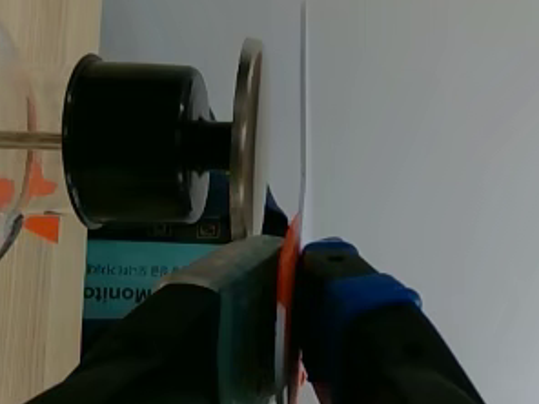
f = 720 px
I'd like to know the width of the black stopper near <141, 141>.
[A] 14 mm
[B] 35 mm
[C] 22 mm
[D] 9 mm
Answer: [B] 35 mm
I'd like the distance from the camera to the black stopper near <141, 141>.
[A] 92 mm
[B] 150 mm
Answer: [B] 150 mm
